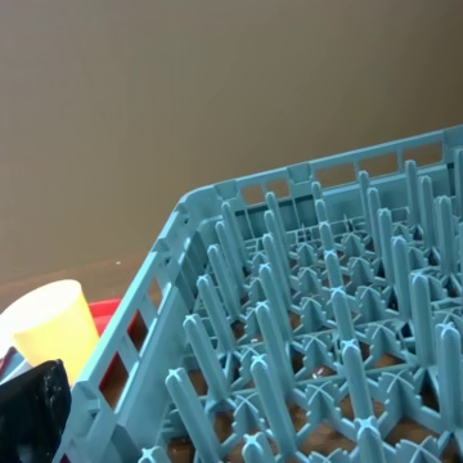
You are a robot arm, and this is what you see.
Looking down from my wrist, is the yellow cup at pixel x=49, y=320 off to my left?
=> Yes.
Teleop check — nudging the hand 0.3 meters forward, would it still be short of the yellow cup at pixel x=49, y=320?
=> No.
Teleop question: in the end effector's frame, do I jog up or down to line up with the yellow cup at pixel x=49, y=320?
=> Down.
